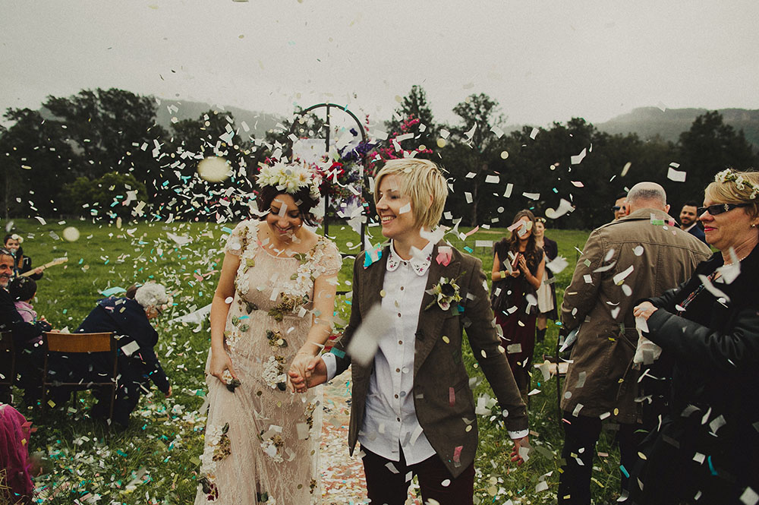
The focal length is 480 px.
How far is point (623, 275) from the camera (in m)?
3.281
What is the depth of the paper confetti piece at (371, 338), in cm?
236.9
